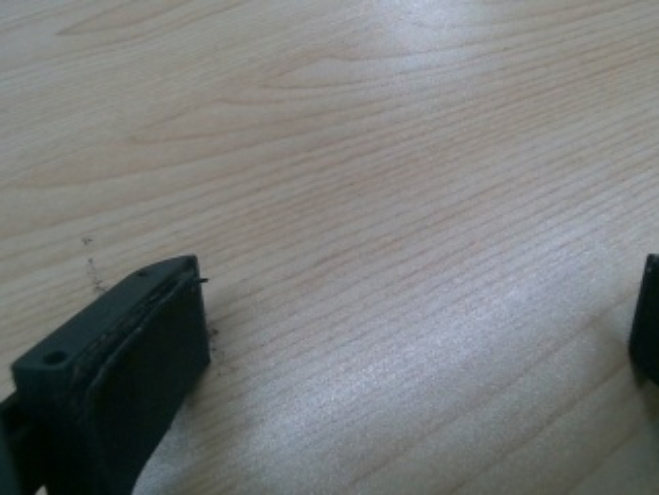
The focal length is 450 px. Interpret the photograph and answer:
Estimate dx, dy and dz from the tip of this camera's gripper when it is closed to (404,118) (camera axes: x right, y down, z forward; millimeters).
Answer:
(2, -44, 13)

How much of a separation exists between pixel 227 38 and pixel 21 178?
0.07 m

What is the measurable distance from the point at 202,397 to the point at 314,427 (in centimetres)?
2.4

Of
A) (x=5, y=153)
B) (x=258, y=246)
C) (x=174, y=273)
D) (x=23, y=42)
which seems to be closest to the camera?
(x=174, y=273)

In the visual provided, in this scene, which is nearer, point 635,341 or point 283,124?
point 635,341

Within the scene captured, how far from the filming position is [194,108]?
133mm

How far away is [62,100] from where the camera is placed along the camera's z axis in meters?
0.14

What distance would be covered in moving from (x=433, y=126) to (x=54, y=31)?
0.13m

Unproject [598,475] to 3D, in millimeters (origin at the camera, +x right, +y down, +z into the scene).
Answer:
(51, 44, 81)

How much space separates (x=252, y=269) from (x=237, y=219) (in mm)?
15

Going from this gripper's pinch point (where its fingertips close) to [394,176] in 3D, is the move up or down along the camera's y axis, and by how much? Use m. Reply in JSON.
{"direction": "up", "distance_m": 0.026}

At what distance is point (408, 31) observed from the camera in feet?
0.46

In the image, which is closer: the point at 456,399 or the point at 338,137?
the point at 456,399

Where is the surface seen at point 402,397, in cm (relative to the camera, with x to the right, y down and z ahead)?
(1.5, 3.1, 9.1)

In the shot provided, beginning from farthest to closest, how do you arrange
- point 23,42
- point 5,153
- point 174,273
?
1. point 23,42
2. point 5,153
3. point 174,273

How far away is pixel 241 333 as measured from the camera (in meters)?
0.10

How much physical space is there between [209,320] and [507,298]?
0.07 metres

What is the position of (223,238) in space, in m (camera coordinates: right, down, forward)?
(-0.026, -0.002, 0.113)

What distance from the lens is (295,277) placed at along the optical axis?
0.11 metres

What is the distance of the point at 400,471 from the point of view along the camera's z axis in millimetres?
85

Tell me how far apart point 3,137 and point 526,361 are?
15.1 centimetres

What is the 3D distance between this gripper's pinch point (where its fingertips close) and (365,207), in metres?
0.02

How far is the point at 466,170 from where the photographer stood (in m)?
0.12

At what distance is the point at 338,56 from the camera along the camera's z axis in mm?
138

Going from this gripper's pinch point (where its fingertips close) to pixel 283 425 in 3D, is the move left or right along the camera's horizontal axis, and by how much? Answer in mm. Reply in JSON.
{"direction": "left", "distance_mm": 29}

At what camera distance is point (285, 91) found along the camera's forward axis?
0.437 feet
